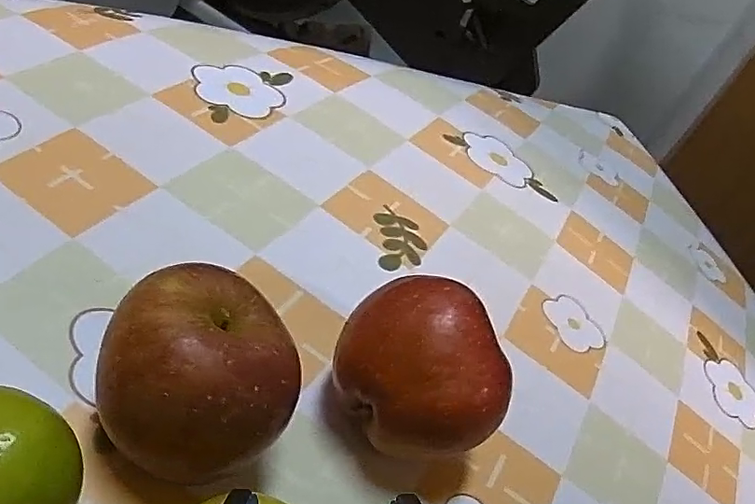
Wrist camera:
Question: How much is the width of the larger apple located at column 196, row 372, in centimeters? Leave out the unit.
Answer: 6.3

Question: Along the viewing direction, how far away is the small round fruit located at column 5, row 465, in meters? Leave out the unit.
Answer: 0.161

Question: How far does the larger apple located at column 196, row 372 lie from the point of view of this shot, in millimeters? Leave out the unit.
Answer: 189

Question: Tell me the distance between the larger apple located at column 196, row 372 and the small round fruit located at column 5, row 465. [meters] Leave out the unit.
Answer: 0.058

